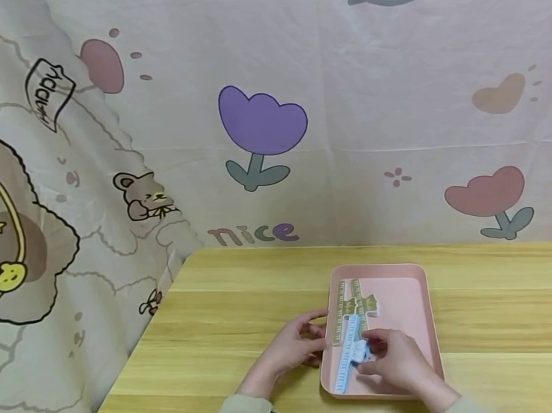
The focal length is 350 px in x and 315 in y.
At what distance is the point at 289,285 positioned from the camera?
72.8 cm

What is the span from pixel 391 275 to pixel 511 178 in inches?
12.14

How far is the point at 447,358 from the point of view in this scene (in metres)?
0.531

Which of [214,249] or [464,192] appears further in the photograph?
[214,249]

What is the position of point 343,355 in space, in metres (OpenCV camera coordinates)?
(0.112, 0.276, 0.570)

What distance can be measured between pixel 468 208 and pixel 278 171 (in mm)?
385

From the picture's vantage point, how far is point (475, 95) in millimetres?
476

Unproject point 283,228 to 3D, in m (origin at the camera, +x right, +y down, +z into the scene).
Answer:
(0.017, 0.055, 0.779)

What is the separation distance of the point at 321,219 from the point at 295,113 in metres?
0.275

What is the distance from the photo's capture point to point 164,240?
824mm

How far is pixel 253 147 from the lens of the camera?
0.624 m

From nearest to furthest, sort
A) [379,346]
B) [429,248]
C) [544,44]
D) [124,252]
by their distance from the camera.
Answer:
[544,44] → [379,346] → [124,252] → [429,248]

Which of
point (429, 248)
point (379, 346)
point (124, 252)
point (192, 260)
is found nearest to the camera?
point (379, 346)

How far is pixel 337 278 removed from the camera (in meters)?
0.696

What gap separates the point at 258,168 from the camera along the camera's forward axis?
2.158 ft

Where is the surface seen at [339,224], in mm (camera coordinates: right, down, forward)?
(137, 42, 738)

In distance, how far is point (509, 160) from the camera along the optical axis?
0.552m

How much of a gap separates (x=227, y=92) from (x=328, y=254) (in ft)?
1.422

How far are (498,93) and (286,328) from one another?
0.523 metres

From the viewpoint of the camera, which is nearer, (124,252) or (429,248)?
(124,252)

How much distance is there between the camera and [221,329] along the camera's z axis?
26.94 inches

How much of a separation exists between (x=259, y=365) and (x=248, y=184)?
0.352 m

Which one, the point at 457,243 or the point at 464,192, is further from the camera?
the point at 457,243
